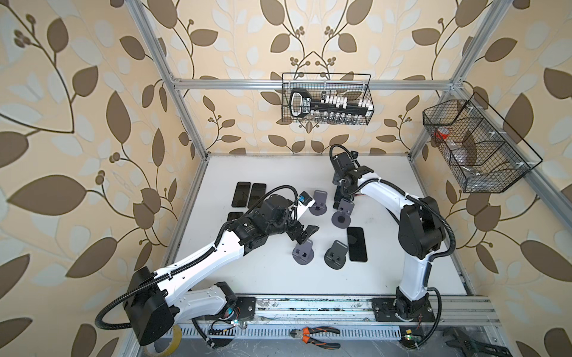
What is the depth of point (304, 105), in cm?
86.2
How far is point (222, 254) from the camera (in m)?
0.489
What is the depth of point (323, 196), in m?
0.951
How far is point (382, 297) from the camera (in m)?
0.779
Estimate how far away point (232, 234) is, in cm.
53.1
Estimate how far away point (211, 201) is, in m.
1.041
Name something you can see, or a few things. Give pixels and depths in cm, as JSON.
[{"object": "black socket tool set", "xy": [302, 104], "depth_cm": 86.2}]
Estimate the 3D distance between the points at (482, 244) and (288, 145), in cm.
94.2
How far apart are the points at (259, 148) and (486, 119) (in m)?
0.990
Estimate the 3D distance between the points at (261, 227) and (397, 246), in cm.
35.8
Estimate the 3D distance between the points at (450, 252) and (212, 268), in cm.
52.0
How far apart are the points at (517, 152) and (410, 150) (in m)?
0.597
